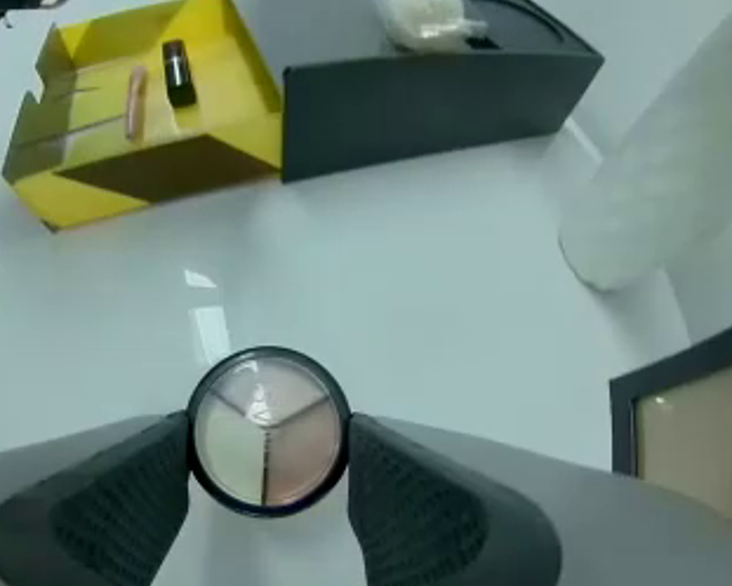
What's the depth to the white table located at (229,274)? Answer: approx. 180mm
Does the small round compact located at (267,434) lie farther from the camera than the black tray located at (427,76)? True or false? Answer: false
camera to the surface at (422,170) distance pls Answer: approx. 241mm
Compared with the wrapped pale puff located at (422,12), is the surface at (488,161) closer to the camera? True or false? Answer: false
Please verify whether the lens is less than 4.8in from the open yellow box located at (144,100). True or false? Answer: false
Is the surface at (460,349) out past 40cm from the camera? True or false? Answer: false
